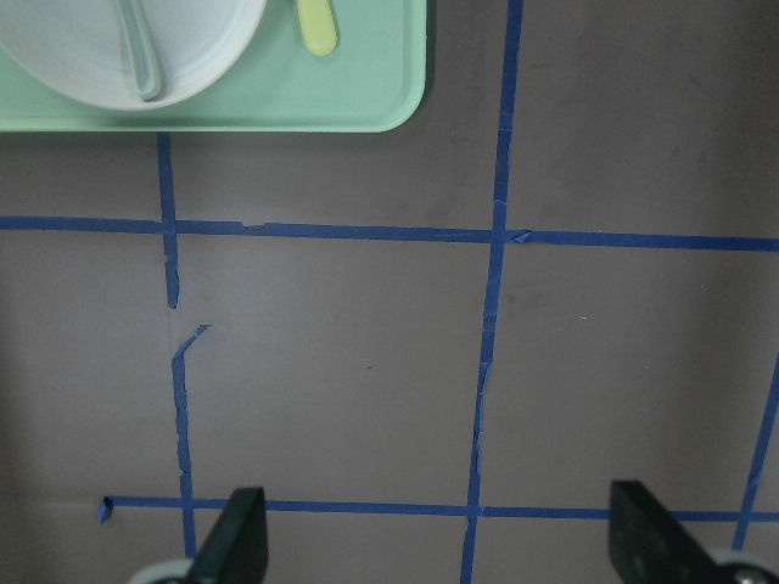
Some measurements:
> What planar move lines the claw up with the white plate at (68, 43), no forward motion? Use a full sentence.
Relative to where the gripper currently aims, the white plate lies 23.4 cm to the left and 20.4 cm up.
> How much should the hand move in the plane perpendicular to the gripper's axis to point right at the mint-green tray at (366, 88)? Use a full sentence.
Pointing the fingers straight at the mint-green tray calls for a shift of 3.2 cm to the left and 17.5 cm up.
